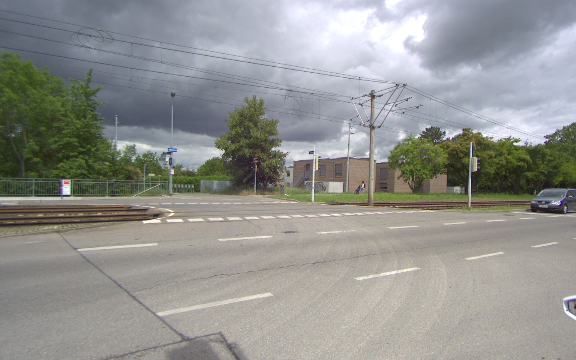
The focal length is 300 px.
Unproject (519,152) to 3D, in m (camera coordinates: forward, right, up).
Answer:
(43.87, 34.11, 4.23)

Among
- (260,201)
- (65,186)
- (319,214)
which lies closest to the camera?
(319,214)

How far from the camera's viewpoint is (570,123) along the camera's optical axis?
73.0 m

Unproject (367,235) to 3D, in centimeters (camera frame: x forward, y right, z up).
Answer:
(842, 219, -146)

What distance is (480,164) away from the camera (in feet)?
125

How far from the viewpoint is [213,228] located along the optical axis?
8.63m

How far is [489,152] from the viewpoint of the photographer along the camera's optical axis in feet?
124

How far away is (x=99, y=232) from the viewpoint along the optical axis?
764 cm

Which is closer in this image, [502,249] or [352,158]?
[502,249]

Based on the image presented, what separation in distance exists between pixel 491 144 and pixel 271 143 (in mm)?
30018

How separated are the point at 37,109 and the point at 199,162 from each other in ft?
174

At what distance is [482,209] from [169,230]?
17632 mm

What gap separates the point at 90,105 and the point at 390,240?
27357 millimetres

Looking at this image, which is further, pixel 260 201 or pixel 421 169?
pixel 421 169

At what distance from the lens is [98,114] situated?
26210 millimetres

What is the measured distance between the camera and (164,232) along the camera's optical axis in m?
7.95

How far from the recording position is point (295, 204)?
52.9 ft

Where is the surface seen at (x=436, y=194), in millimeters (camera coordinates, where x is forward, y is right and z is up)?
(32419, 16052, -1270)

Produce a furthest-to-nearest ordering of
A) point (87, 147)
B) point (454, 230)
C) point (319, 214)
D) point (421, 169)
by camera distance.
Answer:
1. point (421, 169)
2. point (87, 147)
3. point (319, 214)
4. point (454, 230)

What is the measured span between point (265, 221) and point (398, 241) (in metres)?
4.40

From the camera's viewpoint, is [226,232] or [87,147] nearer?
[226,232]

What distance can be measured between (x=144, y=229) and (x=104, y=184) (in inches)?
769

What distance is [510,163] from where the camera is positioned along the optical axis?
146 ft
